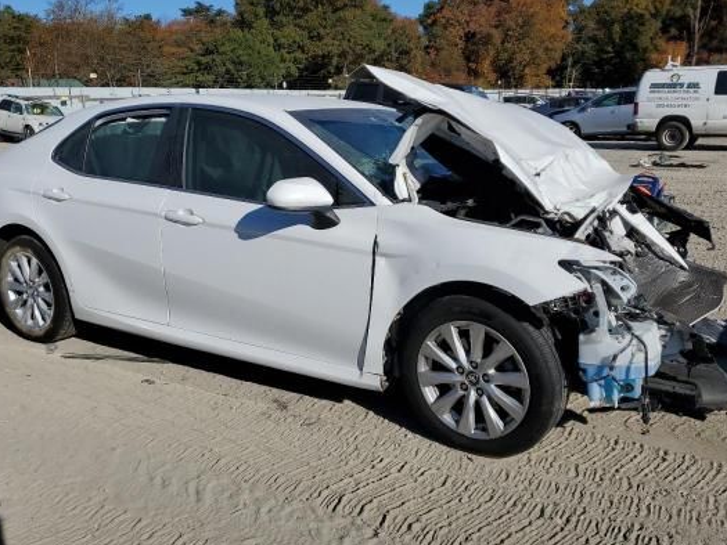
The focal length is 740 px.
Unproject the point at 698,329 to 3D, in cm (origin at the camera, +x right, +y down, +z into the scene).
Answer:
(190, 32, 421)

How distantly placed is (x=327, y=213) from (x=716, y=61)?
6381 centimetres

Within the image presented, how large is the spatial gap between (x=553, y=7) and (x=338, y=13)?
23106 mm

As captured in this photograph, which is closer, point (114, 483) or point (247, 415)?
point (114, 483)

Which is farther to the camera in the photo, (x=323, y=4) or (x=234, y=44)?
(x=323, y=4)

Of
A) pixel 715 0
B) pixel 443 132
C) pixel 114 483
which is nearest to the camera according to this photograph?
pixel 114 483

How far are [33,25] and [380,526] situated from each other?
176ft

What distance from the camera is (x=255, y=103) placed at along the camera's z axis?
4073 millimetres

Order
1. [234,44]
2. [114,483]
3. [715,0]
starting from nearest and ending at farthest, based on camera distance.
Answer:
[114,483] → [234,44] → [715,0]

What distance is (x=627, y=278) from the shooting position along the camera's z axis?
3.39 m

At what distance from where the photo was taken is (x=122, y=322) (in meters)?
4.43

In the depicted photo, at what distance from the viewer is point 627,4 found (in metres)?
74.5

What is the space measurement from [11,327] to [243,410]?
7.58ft

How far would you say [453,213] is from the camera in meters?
3.64

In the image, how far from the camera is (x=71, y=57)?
49234 millimetres

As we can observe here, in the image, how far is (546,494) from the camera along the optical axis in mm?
3150

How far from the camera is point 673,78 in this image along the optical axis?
18009mm

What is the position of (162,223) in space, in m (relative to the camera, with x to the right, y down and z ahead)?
(-1.10, -0.27, 4.08)

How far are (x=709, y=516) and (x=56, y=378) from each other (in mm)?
3525

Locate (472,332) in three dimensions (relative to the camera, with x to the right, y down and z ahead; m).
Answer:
(0.49, 0.27, 3.32)

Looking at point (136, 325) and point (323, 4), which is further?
point (323, 4)

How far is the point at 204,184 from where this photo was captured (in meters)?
4.05

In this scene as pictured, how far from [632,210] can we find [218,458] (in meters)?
2.65
